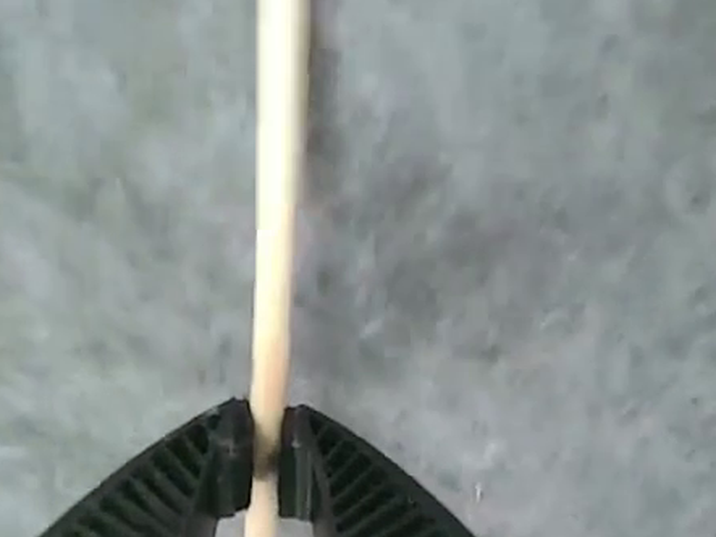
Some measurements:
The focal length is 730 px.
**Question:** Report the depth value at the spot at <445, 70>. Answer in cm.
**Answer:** 11.4 cm

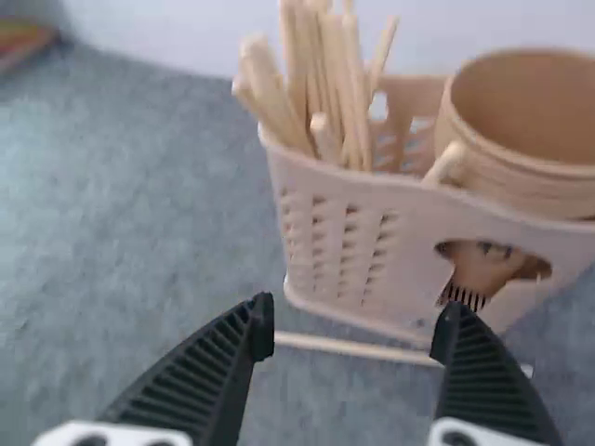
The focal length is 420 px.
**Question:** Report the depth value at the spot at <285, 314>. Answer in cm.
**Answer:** 28.6 cm

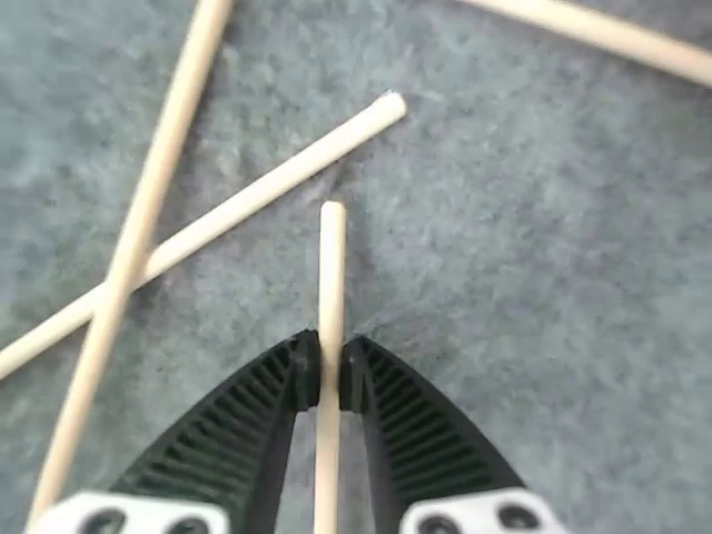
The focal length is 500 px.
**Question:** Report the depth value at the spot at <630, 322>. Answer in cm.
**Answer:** 12.9 cm

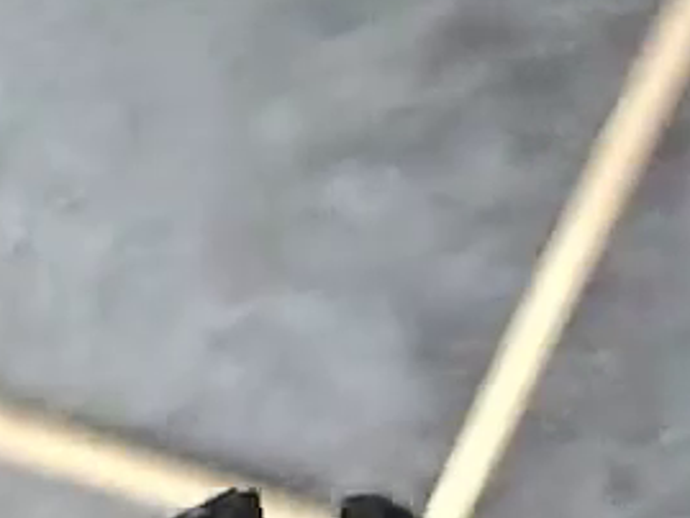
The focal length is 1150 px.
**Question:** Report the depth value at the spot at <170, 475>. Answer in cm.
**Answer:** 17.8 cm

